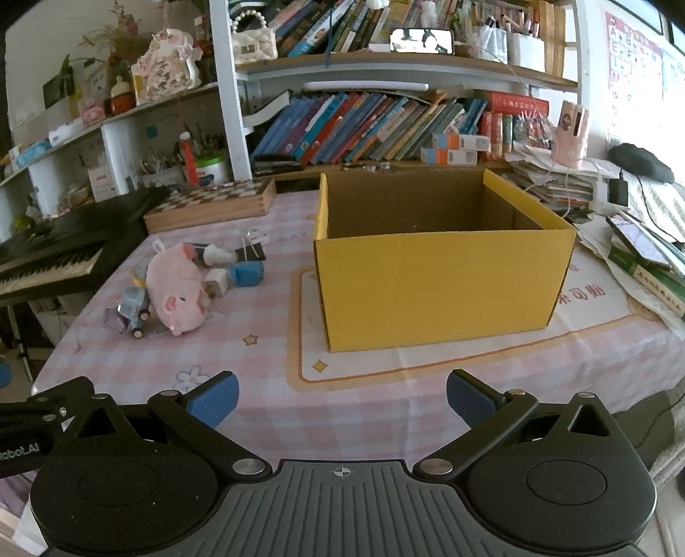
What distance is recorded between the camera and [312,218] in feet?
1.891

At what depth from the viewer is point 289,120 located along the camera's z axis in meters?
0.711

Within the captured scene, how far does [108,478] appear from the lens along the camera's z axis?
41 mm

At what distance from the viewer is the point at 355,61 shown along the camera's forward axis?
0.609m

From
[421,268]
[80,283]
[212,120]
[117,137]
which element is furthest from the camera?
[212,120]

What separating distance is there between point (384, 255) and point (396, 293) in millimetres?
38

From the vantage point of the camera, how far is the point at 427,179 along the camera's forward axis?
0.408 m

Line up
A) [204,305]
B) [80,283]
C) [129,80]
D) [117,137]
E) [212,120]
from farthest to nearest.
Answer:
[212,120]
[117,137]
[129,80]
[80,283]
[204,305]

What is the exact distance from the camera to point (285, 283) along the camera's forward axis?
1.327 ft

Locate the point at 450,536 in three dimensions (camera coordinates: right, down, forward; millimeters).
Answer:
(16, 36, 37)

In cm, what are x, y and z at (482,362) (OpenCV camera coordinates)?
(12.9, 6.2, 27.5)

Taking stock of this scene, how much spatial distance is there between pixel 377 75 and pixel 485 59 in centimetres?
29.9

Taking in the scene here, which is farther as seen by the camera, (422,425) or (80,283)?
(80,283)

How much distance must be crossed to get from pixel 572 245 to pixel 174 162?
3.253 ft

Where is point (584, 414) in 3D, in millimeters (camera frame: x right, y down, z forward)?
(67, 33, 66)

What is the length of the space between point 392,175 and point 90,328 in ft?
1.569

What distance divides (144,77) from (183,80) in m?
0.111

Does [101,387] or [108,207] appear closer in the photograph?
[101,387]

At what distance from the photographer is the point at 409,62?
629 mm

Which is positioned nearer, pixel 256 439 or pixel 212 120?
pixel 256 439

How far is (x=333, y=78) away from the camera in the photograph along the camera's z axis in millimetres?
721

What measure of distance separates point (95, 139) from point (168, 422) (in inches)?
51.32

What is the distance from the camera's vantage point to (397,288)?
0.258m
